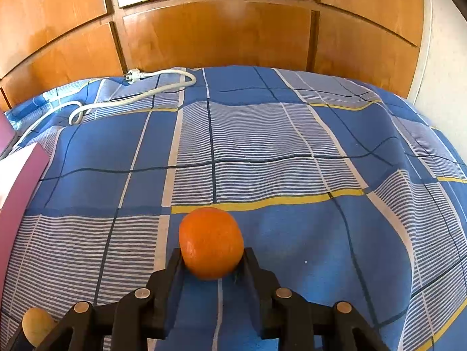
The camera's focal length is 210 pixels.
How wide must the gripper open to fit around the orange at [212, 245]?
3.4 cm.
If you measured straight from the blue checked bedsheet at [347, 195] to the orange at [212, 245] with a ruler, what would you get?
12.3 cm.
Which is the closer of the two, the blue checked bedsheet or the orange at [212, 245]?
The orange.
